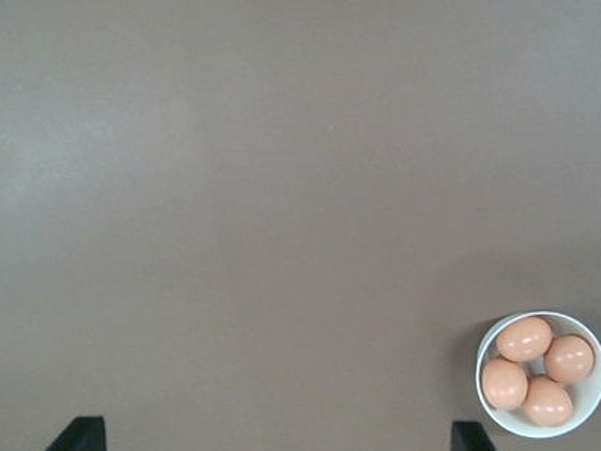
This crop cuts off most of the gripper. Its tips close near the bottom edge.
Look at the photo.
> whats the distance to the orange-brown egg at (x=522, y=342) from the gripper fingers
Approximately 417 mm.
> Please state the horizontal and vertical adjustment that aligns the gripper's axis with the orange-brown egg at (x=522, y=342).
Right: 195 mm and down: 93 mm.
